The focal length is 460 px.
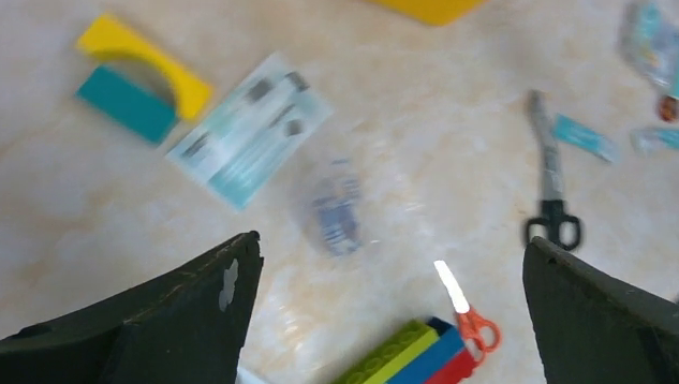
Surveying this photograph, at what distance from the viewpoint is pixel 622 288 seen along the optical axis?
0.095 metres

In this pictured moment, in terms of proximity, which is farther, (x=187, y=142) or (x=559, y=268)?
(x=187, y=142)

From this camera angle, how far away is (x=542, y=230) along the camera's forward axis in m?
0.395

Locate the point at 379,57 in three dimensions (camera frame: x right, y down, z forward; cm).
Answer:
(3.2, -10.5, 35.9)

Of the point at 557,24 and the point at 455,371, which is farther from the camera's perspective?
the point at 557,24

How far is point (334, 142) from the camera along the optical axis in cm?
34.8

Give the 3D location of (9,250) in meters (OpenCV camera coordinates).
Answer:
(-0.194, 0.034, 0.293)

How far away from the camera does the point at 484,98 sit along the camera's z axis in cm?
38.3

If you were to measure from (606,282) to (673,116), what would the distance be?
0.452 meters

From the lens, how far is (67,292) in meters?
0.300

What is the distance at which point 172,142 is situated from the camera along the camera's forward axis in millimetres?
318

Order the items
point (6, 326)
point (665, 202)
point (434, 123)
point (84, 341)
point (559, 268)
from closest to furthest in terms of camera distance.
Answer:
point (84, 341)
point (559, 268)
point (6, 326)
point (434, 123)
point (665, 202)

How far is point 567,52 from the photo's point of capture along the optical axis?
1.340 feet

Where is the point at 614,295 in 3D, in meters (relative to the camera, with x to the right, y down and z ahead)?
(0.056, 0.021, 0.089)

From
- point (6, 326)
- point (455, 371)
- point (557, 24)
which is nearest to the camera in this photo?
point (6, 326)

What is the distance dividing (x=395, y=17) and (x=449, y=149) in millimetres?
114

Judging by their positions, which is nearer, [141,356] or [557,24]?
[141,356]

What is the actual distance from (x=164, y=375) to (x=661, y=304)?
0.098 m

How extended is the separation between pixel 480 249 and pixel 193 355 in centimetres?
31.2

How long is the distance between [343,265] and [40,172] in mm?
202

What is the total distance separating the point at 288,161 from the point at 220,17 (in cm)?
10.9

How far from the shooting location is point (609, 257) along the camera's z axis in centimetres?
41.5

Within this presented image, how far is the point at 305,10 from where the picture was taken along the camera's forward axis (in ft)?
1.131
